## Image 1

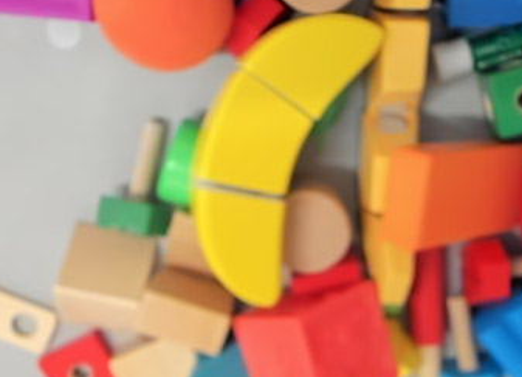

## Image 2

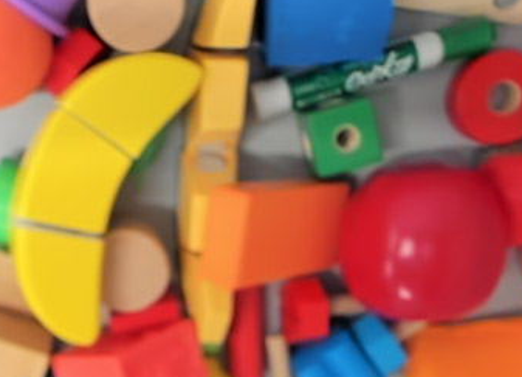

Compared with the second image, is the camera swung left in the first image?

Yes

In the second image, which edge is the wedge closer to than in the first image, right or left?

Left

